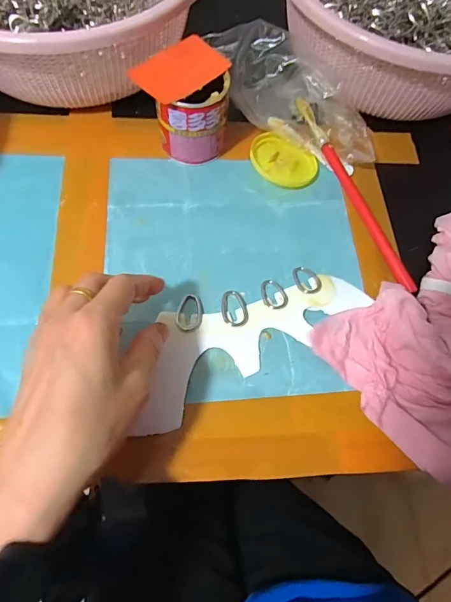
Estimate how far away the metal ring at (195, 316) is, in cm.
32.6
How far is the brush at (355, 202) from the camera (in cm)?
37.2
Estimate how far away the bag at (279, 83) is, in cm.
39.5
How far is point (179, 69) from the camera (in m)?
0.341
